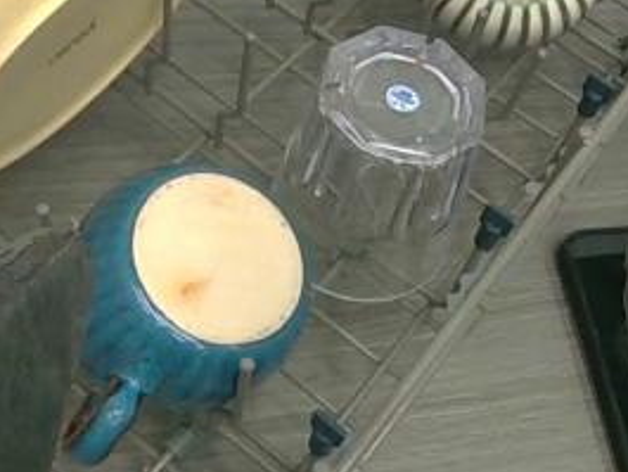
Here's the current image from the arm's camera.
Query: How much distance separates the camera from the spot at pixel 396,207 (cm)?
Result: 35.5 centimetres
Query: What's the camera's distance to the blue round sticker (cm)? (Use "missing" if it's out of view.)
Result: 34.3 centimetres
